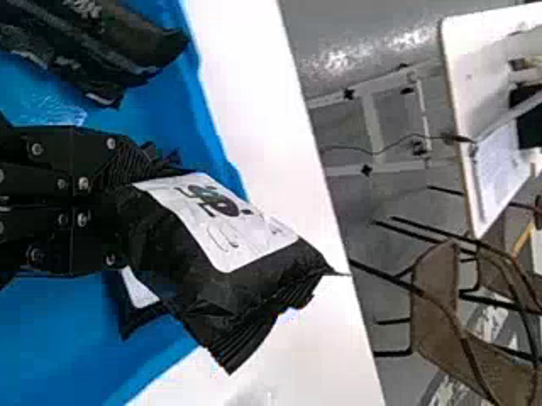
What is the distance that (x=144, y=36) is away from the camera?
0.800 ft

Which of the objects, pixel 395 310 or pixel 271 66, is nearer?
pixel 271 66

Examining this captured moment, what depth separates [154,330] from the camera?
0.977 ft

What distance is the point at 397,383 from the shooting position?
2.16 metres

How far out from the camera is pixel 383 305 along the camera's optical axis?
2032mm

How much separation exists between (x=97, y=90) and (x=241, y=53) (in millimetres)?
182

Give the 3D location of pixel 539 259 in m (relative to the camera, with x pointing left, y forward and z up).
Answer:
(-3.067, 4.148, -0.651)

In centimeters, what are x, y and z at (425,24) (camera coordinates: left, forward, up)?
(-98.8, 231.5, 114.2)

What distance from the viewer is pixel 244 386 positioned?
41.2cm

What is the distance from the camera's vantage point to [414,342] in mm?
1410

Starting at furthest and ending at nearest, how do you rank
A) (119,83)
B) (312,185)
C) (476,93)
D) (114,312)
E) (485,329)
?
(485,329)
(476,93)
(312,185)
(114,312)
(119,83)

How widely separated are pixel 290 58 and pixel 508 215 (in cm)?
386.4

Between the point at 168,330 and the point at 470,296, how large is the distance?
2214mm

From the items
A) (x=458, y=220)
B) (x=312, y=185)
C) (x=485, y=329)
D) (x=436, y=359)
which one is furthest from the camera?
(x=485, y=329)

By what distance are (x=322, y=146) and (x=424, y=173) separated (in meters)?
0.99

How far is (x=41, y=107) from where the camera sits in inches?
10.64

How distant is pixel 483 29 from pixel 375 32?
998mm

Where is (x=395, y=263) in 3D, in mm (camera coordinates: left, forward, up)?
(-715, 2105, -347)

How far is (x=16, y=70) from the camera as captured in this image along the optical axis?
0.26 metres

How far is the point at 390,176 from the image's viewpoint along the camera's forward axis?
2.06 meters

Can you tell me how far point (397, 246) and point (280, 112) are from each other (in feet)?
6.09

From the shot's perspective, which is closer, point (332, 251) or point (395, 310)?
point (332, 251)
